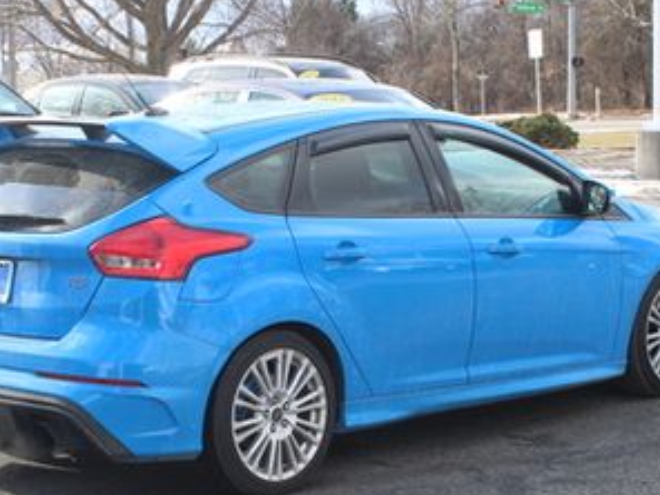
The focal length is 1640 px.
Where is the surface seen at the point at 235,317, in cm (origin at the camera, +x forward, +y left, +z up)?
(645, 37, -28)

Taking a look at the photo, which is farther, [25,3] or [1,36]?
[1,36]

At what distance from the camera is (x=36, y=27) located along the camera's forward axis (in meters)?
39.1

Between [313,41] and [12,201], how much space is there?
2916 inches

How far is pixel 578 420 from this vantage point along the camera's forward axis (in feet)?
26.5

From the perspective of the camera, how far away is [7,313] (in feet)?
21.6

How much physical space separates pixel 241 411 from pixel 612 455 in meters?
1.80

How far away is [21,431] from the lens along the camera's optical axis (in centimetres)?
642

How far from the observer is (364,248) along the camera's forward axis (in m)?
7.00

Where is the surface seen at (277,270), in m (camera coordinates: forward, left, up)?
(6.66, 0.21, -0.10)

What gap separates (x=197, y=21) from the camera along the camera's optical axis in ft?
112

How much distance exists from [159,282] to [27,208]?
75 cm

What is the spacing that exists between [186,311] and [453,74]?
69725 mm

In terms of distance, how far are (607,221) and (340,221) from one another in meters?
1.83

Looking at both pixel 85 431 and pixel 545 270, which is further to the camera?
pixel 545 270

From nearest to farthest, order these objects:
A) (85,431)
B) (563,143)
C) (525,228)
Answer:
(85,431) < (525,228) < (563,143)

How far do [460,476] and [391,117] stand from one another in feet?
5.53

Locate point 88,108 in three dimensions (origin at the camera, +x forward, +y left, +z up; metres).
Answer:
(19.52, 2.88, 1.65)

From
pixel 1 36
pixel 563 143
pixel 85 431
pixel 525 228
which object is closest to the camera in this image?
pixel 85 431

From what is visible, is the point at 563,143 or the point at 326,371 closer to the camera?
the point at 326,371

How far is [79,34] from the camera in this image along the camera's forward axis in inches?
1376

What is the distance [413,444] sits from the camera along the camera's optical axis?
25.1 ft

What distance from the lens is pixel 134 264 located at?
249 inches
